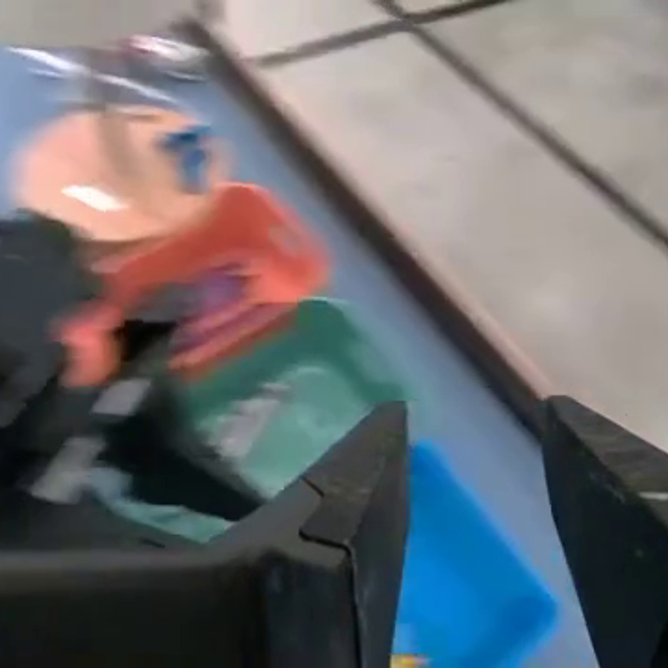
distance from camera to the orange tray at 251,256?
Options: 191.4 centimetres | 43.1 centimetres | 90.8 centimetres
43.1 centimetres

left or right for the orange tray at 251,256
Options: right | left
left

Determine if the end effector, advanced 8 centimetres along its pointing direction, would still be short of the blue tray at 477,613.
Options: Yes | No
Yes

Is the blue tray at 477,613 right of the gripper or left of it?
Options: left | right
right

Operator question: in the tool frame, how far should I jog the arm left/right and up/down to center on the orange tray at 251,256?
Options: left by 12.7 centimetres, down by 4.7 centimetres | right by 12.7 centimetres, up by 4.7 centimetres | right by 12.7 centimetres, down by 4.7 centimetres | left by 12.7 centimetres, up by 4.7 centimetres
left by 12.7 centimetres, down by 4.7 centimetres

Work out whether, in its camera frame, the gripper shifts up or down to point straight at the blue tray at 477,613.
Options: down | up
down

